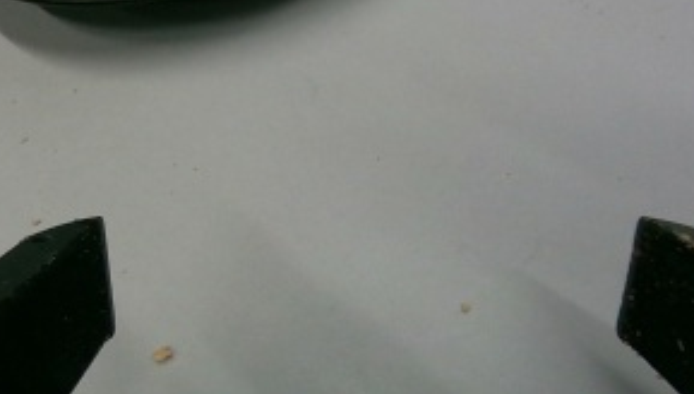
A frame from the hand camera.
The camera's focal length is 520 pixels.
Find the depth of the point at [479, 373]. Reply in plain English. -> Somewhere near 10.9cm.
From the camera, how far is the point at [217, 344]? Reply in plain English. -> 11.8cm, roughly.
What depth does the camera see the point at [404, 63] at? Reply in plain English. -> The depth is 16.1cm.
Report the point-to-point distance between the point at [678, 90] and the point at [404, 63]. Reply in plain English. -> The distance is about 7.4cm.
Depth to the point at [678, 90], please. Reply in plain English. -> Looks like 14.4cm.
